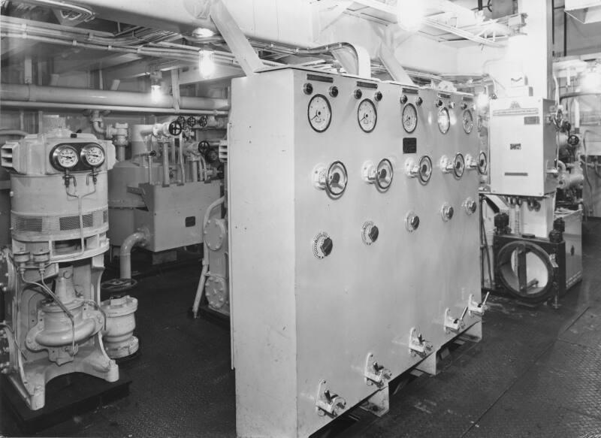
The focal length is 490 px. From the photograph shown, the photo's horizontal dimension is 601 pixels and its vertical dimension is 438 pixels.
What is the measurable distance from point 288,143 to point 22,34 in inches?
72.2

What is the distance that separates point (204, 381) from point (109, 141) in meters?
1.59

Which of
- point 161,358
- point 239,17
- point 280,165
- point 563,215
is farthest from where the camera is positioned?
point 563,215

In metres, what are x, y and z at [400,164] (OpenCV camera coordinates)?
(0.57, -0.31, 2.80)

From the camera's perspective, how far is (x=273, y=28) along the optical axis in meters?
2.82

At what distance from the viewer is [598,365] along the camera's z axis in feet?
10.5

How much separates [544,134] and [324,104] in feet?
9.02

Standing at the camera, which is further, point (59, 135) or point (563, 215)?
point (563, 215)

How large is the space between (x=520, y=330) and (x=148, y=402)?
2752 mm

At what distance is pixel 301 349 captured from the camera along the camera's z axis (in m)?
2.21

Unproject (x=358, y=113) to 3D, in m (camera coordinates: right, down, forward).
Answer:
(0.29, -0.53, 2.46)

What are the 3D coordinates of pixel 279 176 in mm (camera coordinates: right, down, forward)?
(-90, -187, 2152)

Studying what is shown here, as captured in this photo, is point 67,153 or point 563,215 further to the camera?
point 563,215

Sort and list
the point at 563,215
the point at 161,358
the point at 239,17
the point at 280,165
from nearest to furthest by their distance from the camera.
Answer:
the point at 280,165, the point at 239,17, the point at 161,358, the point at 563,215

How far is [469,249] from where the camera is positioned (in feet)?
11.8

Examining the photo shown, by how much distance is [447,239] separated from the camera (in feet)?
10.8

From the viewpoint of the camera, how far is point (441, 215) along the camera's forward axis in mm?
3203

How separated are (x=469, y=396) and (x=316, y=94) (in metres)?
1.95

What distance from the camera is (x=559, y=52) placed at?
684 cm

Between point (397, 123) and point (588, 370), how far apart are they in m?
2.01

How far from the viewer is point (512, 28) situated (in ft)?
14.1

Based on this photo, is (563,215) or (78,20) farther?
(563,215)

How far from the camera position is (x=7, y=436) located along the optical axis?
8.50ft
